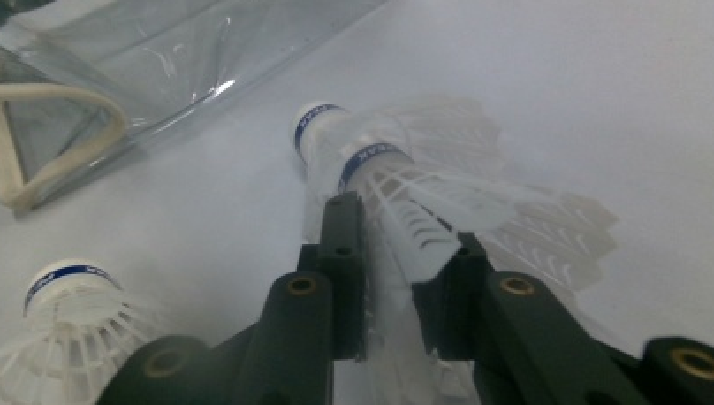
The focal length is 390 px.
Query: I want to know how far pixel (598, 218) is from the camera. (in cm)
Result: roughly 11.4 centimetres
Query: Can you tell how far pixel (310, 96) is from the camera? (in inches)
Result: roughly 7.5 inches
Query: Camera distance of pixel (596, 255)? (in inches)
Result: roughly 4.0 inches
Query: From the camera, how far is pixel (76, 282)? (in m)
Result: roughly 0.122 metres
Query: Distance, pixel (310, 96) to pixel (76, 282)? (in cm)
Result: roughly 12.4 centimetres
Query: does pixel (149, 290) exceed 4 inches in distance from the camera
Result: yes
